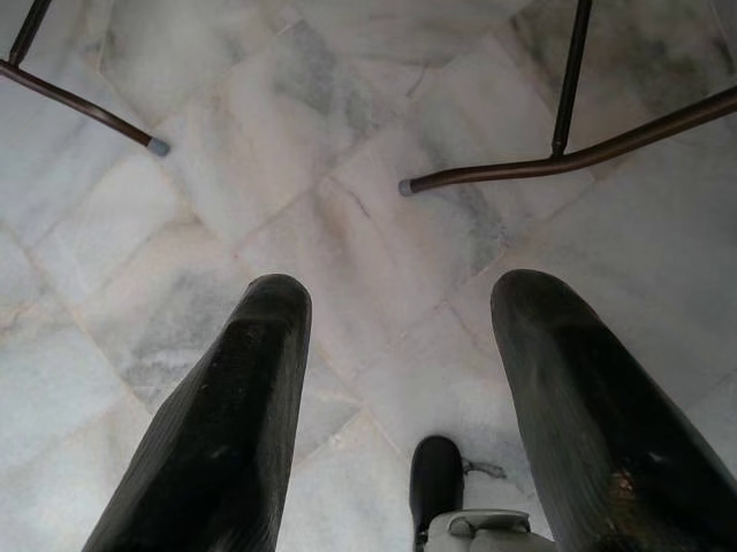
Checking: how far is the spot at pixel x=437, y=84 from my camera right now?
About 78.2 centimetres.

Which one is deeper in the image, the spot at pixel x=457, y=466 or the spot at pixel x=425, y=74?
The spot at pixel x=425, y=74.

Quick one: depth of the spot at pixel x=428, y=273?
About 70.1 centimetres.

